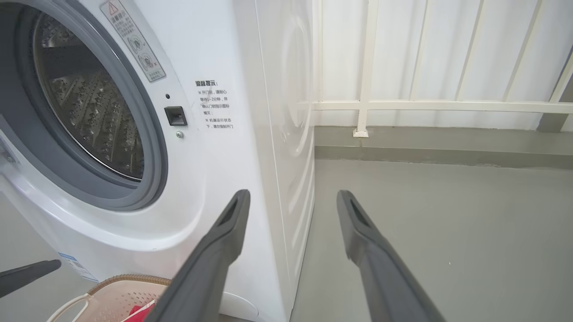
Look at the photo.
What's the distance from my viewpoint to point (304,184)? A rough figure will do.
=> 52 centimetres from the camera.
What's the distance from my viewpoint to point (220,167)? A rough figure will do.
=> 24 centimetres from the camera.
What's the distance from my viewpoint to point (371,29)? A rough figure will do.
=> 84 centimetres from the camera.
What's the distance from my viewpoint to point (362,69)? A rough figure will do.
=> 100 centimetres from the camera.
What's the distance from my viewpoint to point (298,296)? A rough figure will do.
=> 51 centimetres from the camera.
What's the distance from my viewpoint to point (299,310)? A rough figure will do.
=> 48 centimetres from the camera.
